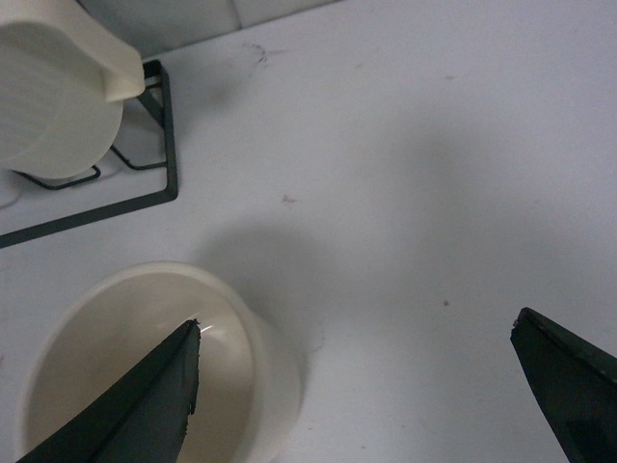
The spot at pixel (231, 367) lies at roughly 9 in from the camera.
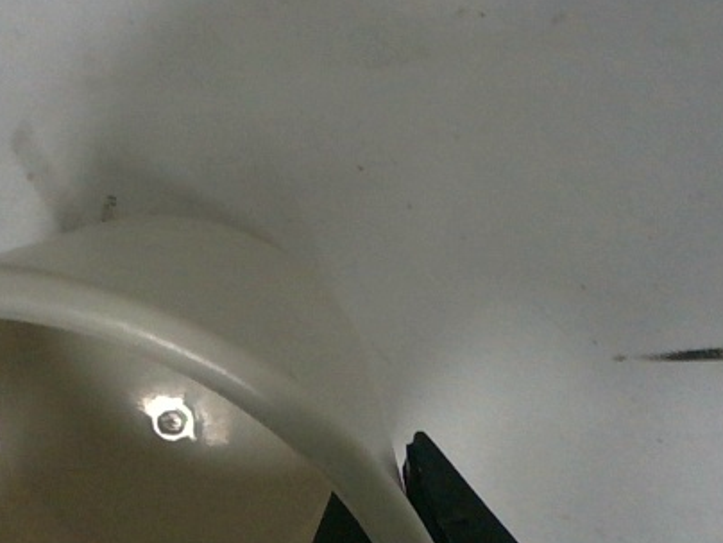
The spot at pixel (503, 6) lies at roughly 6 in from the camera.
